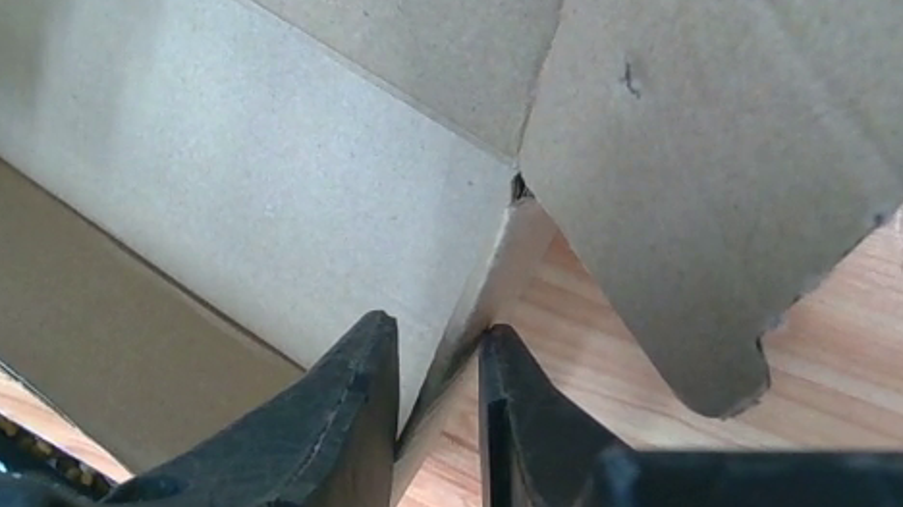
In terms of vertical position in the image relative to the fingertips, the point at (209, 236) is further up.
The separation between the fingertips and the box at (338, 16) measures 6.1 centimetres.
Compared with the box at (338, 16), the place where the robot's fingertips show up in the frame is lower.
